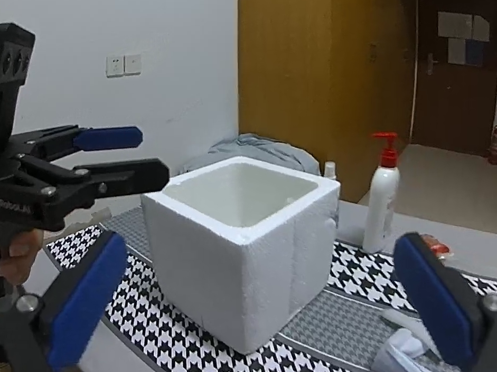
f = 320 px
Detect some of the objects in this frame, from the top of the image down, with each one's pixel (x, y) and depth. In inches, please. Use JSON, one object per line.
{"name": "blue white cloth", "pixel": [251, 145], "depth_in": 71.5}
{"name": "white pump bottle", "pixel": [384, 187], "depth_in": 18.3}
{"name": "white foam box", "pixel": [239, 245], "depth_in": 10.2}

